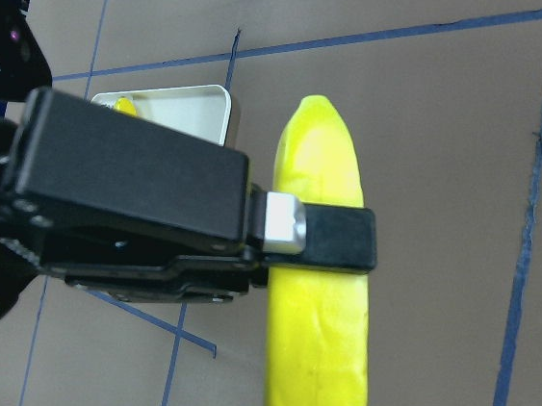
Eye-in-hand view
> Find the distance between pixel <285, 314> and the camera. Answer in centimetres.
13.2 cm.
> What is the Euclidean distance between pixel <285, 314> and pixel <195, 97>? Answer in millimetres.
579 mm.
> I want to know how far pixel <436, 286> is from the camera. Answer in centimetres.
41.2 cm.
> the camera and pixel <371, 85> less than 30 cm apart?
No.
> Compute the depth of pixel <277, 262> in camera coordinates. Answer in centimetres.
12.8 cm.
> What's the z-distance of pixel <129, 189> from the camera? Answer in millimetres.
104 mm.
